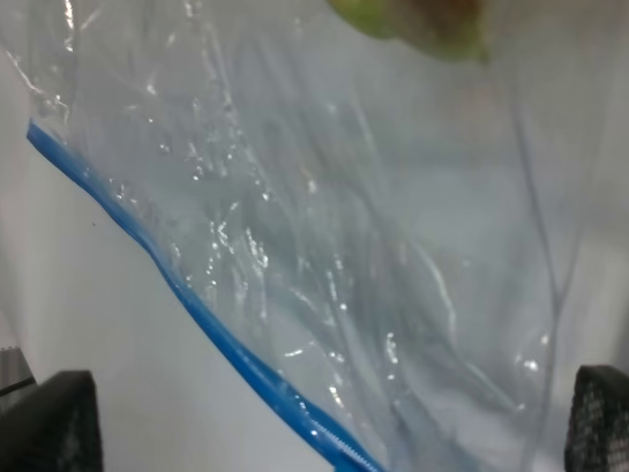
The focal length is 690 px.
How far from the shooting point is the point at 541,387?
14.2 cm

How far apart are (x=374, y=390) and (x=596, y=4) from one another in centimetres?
10.8

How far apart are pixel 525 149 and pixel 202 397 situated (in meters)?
0.19

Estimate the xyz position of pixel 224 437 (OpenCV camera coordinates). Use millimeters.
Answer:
(-35, 79, 274)

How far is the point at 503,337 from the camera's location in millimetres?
149

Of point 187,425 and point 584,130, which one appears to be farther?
point 187,425

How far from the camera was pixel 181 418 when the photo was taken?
1.000ft

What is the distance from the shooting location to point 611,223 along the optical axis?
12.7cm

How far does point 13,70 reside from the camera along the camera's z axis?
18.83 inches

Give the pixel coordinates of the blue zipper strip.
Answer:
(231,351)

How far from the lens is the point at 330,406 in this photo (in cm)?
20.1

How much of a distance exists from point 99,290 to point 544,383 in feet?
0.95

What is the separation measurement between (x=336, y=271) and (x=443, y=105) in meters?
0.06

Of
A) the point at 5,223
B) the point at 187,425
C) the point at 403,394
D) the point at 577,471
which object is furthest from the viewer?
the point at 5,223

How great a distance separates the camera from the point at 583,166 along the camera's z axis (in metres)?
0.13

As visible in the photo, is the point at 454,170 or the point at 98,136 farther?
the point at 98,136

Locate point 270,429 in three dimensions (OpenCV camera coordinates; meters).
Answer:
(-0.015, 0.068, 0.243)

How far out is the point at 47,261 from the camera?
1.510ft

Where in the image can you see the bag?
(324, 248)
